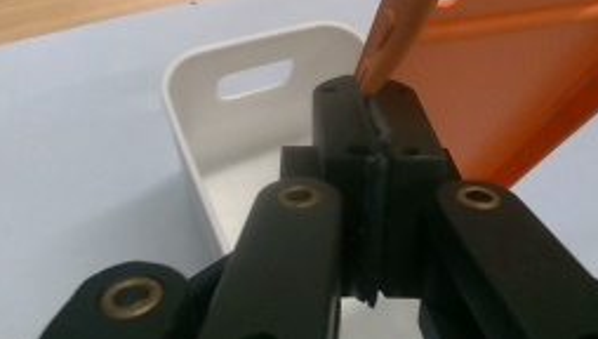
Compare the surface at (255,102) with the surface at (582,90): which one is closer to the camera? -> The surface at (582,90) is nearer.
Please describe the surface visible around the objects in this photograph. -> The objects are on a plain, pale bluish-grey surface.
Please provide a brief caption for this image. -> Black gripper holding an orange object beside a white container
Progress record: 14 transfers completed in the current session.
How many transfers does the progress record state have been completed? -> 14 transfers
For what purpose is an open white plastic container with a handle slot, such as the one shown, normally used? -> Storing or carrying items
